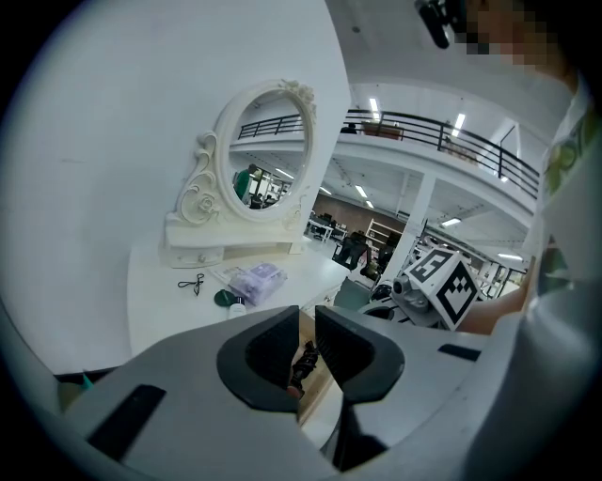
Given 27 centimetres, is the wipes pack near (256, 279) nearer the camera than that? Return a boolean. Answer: False
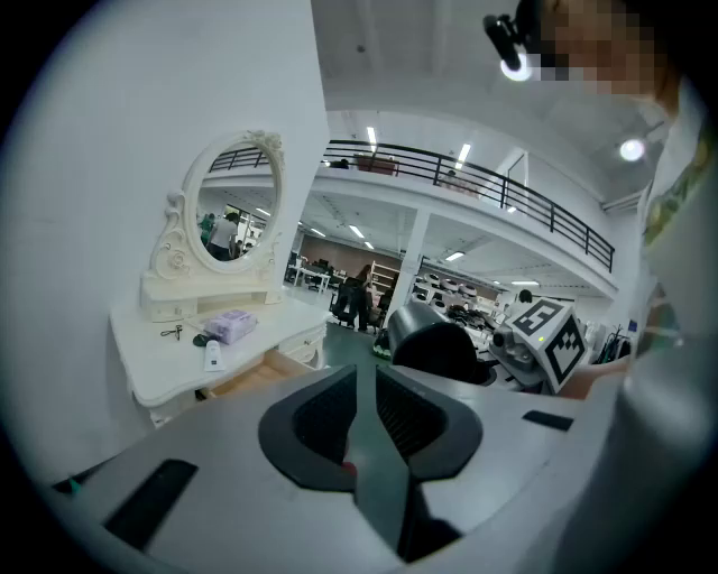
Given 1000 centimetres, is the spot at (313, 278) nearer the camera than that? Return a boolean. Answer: True
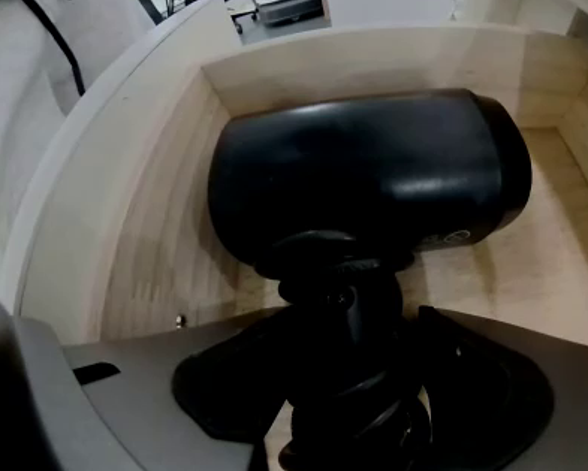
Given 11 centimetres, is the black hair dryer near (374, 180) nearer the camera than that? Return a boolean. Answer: True
